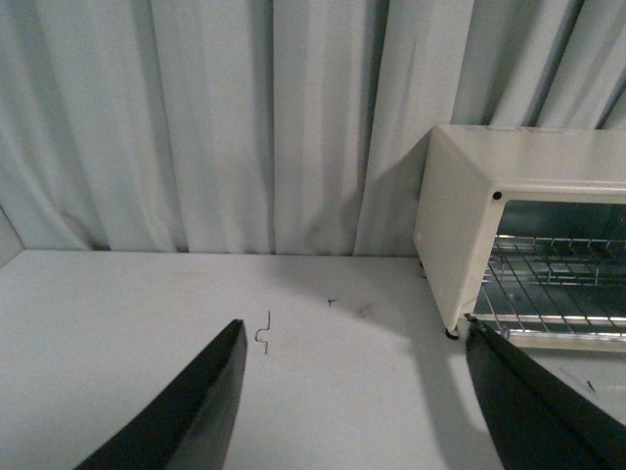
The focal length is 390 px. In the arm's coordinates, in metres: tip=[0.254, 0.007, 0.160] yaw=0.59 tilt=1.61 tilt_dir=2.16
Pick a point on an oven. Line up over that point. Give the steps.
Oven: pixel (460, 216)
Where the gripper would land: below the image
Offset right in the image: about 0.145 m
Offset up in the image: about 0.281 m
Image right, in the arm's axes = (cos(yaw), sin(yaw)) = (cos(0.59), sin(0.59)) = (0.831, 0.556)
Image up, in the arm's axes = (-sin(yaw), cos(yaw)) = (-0.556, 0.831)
Move = offset right * image right + offset up * image up = 0.145 * (0.831, 0.556) + 0.281 * (-0.556, 0.831) = (-0.036, 0.314) m
Target = tip + move = (0.254, 0.007) + (-0.036, 0.314) = (0.218, 0.321) m
Distance to move = sqrt((-0.036)^2 + 0.314^2) = 0.316 m
Lined up before the move (within 0.02 m)? 0.316 >= 0.02, so no
